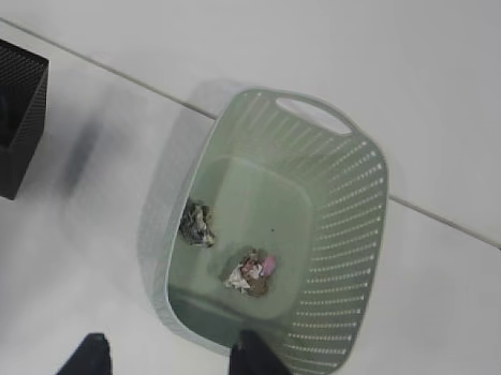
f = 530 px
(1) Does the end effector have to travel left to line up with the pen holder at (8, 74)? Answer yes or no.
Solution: Yes
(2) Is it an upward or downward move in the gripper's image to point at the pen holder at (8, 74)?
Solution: up
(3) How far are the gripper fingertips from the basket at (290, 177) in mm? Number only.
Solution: 402
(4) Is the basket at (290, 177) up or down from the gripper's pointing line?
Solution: down
